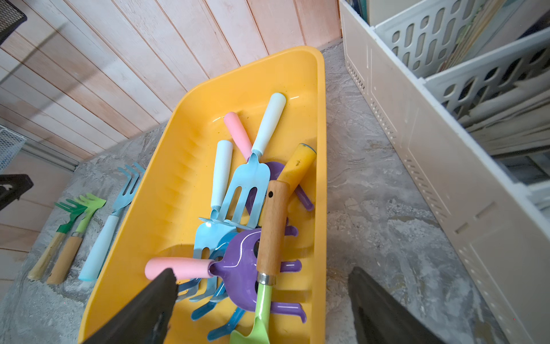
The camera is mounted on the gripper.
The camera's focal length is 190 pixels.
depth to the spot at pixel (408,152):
7.0 inches
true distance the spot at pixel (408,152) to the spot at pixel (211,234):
9.1 inches
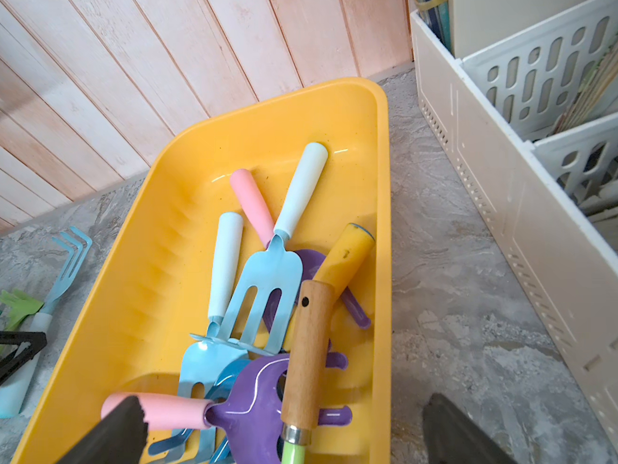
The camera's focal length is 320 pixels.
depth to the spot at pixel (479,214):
9.8 inches
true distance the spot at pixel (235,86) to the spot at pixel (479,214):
13.4 inches
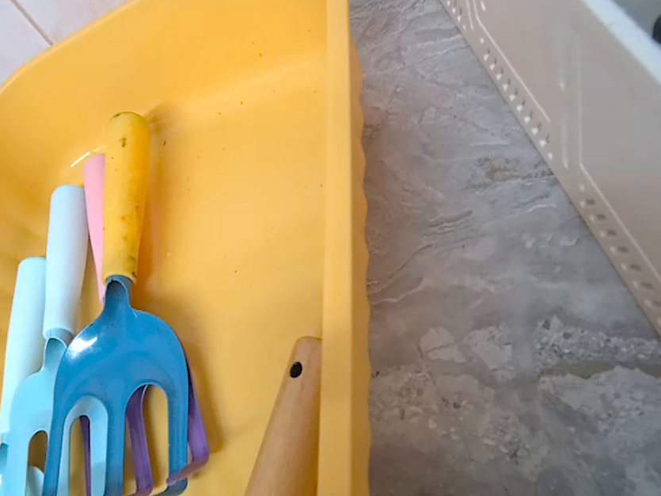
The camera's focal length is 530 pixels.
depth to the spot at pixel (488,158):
9.5 inches
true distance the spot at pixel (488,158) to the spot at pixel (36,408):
9.3 inches
